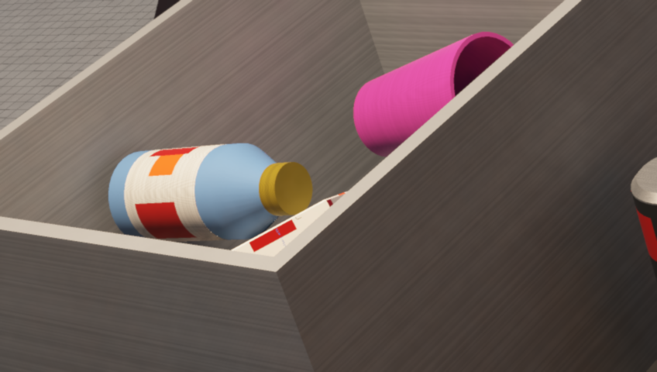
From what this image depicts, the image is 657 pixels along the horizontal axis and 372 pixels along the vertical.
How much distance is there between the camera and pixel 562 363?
1053 millimetres

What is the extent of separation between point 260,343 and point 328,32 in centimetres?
43.8

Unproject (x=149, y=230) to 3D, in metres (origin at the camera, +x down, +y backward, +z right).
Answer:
(0.026, -1.162, -0.106)

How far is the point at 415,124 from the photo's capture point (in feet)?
4.037

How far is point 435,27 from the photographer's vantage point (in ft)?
4.300

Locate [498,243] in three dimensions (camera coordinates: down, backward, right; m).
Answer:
(0.030, -1.003, 0.087)

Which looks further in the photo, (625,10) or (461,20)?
(461,20)

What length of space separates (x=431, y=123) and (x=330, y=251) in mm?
97

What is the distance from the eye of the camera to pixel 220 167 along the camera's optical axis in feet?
3.650

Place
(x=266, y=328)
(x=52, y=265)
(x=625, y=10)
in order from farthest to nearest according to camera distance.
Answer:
1. (x=625, y=10)
2. (x=52, y=265)
3. (x=266, y=328)

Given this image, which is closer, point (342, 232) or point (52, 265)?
point (342, 232)

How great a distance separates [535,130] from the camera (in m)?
1.018

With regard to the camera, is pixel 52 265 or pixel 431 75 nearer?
pixel 52 265

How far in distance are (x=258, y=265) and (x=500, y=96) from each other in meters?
0.176

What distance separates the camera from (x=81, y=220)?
3.855 ft

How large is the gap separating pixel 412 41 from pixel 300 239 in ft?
1.485

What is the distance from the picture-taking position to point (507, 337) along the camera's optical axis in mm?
1015

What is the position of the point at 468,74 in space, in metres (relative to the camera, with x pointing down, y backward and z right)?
(-0.072, -1.268, 0.091)

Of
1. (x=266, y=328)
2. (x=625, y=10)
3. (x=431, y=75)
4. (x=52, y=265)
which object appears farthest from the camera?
(x=431, y=75)

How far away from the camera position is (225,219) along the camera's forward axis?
111.3 centimetres

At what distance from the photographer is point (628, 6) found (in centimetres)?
107.2

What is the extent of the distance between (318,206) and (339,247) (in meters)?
0.177

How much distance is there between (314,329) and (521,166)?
168mm
